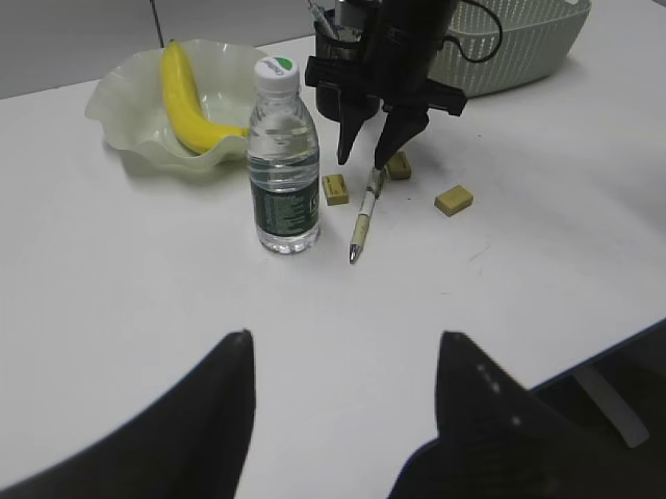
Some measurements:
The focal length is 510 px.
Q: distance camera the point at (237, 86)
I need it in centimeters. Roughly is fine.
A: 61 cm
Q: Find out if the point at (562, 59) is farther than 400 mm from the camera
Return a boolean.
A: true
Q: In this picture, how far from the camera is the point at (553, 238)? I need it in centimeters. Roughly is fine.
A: 48 cm
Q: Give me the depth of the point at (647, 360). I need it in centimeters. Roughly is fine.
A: 115 cm
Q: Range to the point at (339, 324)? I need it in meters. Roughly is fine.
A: 0.41 m
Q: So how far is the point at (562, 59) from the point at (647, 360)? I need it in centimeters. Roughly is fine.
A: 82 cm
